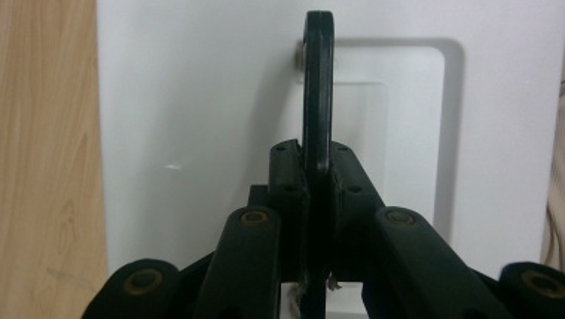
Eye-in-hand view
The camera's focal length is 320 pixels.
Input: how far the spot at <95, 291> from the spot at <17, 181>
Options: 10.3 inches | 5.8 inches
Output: 5.8 inches
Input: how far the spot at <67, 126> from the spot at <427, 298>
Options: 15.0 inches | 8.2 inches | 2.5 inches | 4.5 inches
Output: 15.0 inches
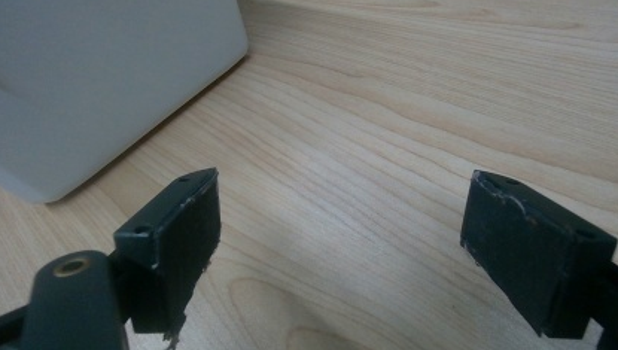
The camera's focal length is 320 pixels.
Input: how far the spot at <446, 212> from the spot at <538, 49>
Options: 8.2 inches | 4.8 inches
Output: 4.8 inches
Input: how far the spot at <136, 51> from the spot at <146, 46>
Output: 0.2 inches
